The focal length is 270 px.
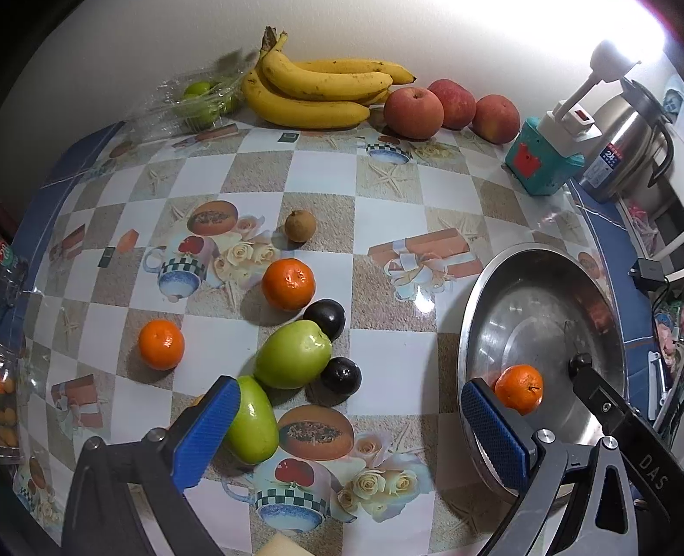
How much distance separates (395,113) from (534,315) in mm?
262

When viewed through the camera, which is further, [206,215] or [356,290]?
[206,215]

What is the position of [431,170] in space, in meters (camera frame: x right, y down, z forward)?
(0.097, -0.121, 0.267)

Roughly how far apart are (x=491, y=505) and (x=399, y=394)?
5.25 inches

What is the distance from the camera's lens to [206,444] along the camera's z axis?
0.070 m

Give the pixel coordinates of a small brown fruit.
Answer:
(299, 226)

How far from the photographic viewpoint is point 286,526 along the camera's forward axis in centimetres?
12.1

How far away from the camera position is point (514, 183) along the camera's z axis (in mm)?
280

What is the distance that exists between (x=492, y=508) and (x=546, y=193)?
14.66 inches

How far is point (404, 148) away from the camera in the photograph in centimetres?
28.0

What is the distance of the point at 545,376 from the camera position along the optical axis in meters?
0.178

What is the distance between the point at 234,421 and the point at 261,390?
27mm

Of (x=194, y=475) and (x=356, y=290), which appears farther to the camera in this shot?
(x=356, y=290)

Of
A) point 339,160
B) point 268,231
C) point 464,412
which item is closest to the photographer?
point 464,412

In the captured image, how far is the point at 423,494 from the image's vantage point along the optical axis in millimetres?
137

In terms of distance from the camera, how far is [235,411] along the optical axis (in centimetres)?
9.7

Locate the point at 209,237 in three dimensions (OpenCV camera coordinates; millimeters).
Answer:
(-119, -38, 216)

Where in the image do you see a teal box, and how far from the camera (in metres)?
(542,163), 0.235 metres

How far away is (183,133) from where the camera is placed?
0.952ft
